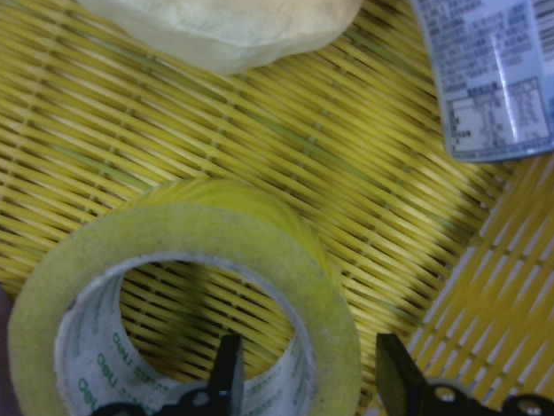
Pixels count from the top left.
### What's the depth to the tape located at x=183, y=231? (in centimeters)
about 11.9 centimeters

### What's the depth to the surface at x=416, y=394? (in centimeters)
about 11.0 centimeters

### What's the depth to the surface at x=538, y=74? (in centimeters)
about 10.9 centimeters

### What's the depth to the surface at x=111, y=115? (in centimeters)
about 15.9 centimeters

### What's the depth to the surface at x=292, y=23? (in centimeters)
about 12.1 centimeters

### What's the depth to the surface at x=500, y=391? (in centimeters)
about 14.6 centimeters

